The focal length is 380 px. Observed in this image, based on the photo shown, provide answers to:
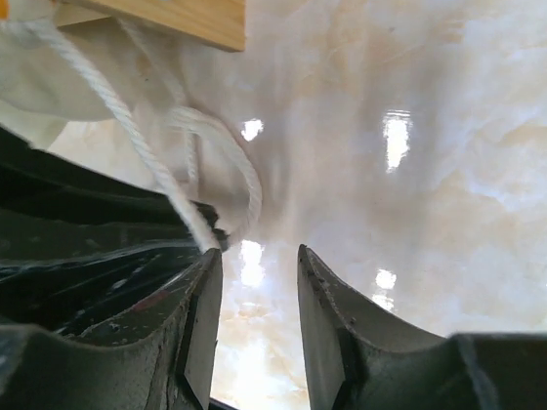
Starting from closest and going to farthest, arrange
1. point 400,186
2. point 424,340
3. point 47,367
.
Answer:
point 47,367
point 424,340
point 400,186

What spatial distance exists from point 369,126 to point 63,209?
0.423ft

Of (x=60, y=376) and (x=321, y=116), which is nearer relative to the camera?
(x=60, y=376)

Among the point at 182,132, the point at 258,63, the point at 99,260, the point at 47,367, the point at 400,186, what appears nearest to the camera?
the point at 47,367

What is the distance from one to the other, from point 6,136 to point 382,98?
0.145 metres

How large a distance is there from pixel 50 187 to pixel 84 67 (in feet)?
0.138

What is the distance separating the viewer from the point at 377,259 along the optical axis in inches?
7.10

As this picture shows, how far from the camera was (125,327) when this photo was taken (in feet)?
0.247

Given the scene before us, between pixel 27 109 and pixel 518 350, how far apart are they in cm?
16.0

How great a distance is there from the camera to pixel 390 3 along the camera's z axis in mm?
159

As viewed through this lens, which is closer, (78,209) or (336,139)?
(78,209)

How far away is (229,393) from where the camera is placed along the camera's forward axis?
24.0cm

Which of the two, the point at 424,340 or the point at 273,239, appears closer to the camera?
the point at 424,340

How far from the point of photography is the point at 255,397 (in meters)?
0.230

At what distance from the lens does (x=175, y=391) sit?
74mm

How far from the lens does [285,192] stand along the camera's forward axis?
19.7 cm

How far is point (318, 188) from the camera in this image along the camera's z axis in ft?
0.617

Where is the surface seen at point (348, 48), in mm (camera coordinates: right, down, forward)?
(33, -70, 170)

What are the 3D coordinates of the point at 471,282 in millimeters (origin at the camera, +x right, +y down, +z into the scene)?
(84, 33, 163)

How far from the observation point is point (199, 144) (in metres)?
0.216

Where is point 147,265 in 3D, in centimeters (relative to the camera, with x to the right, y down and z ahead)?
(-5.1, 2.4, 15.5)

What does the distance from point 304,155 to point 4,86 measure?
0.405ft

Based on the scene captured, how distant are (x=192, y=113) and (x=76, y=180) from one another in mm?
91
